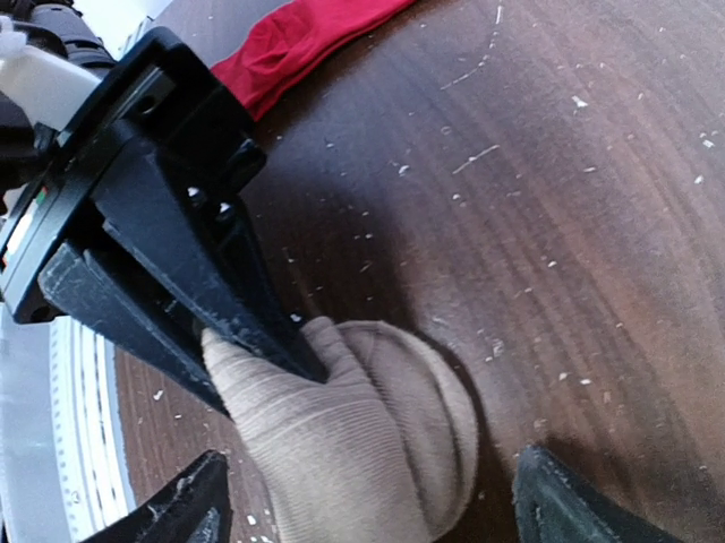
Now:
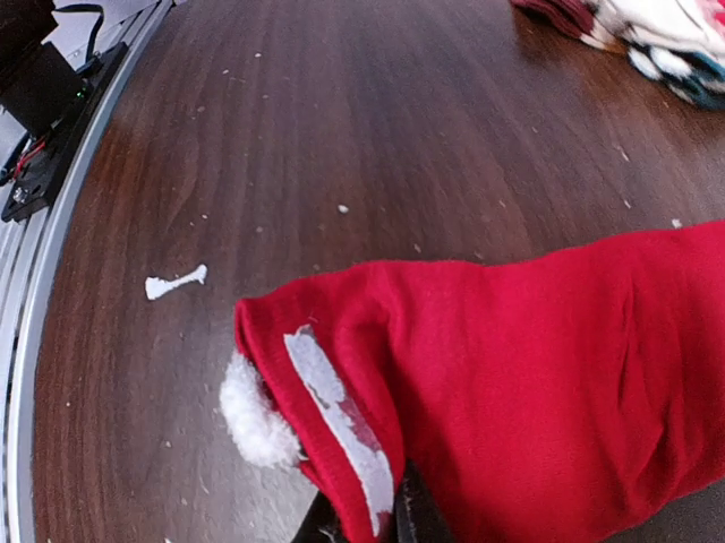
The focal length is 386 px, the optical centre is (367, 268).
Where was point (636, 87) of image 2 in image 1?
out of view
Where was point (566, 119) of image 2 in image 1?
out of view
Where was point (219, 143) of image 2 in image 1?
hidden
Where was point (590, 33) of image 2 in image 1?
out of view
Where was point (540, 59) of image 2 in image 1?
out of view
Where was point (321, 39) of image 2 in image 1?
out of view
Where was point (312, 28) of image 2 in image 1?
out of view
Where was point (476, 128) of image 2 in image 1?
out of view
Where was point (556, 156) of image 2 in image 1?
out of view
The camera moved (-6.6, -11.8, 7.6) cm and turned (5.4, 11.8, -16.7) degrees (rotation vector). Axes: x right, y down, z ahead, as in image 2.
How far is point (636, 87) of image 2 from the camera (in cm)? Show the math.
In image 1: out of view, so can't triangulate
Depth by eye ~ 14.1 cm
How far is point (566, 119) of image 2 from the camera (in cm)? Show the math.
In image 1: out of view, so can't triangulate
Depth by eye ~ 13.9 cm
